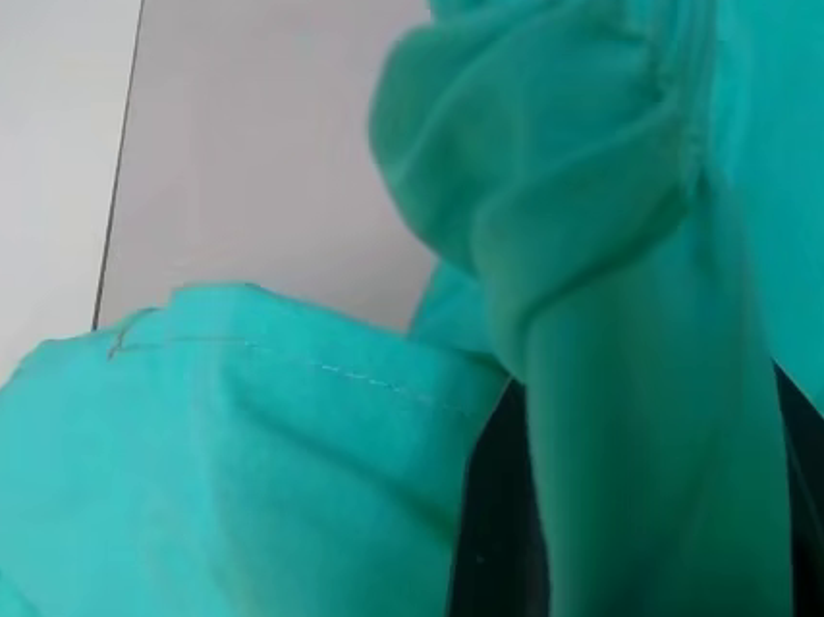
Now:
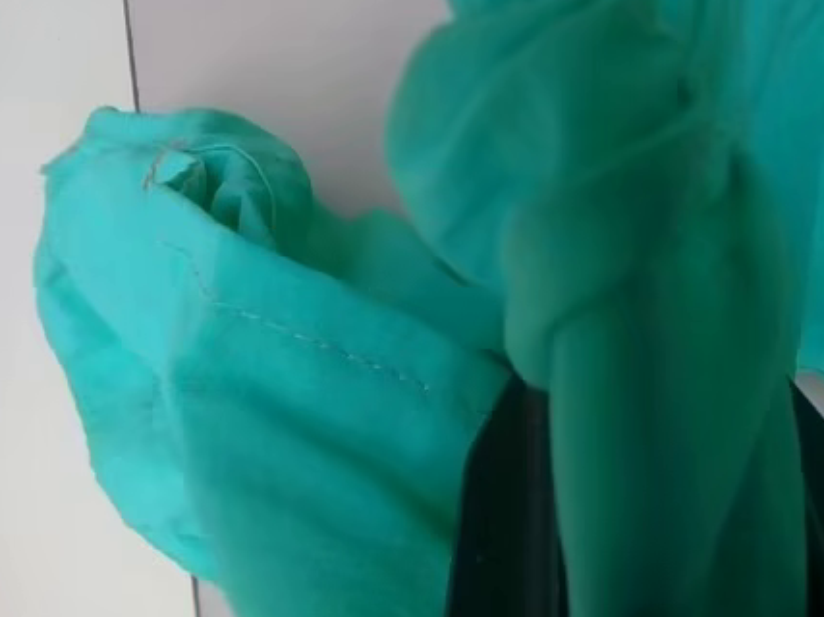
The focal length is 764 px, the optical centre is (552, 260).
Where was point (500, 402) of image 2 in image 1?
on the gripper
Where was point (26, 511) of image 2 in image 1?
out of view
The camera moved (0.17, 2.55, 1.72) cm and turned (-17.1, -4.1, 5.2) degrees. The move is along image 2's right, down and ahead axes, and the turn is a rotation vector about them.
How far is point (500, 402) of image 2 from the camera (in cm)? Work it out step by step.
Same point in image 1: it moves with the camera, so can't triangulate
Depth: about 7.4 cm
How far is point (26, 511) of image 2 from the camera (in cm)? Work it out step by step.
Same point in image 1: out of view, so can't triangulate
Depth: about 23.8 cm
